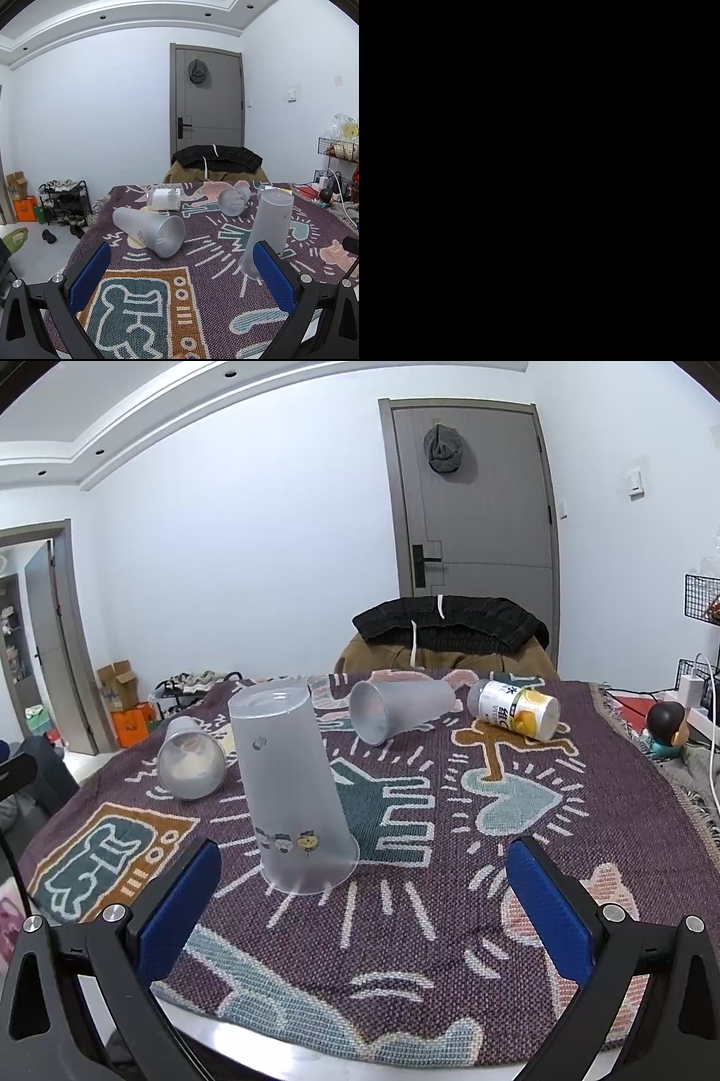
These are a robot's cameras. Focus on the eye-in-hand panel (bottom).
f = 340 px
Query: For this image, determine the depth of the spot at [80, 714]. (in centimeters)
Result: Around 224.0 cm.
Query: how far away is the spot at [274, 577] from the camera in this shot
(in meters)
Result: Around 1.810 m.
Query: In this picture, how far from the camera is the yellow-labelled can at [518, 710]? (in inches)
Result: Around 16.4 in.
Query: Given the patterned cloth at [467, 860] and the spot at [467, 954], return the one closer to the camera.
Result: The spot at [467, 954].
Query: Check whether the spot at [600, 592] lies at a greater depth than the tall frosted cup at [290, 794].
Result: Yes.
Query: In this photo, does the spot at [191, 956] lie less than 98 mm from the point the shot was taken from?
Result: No.
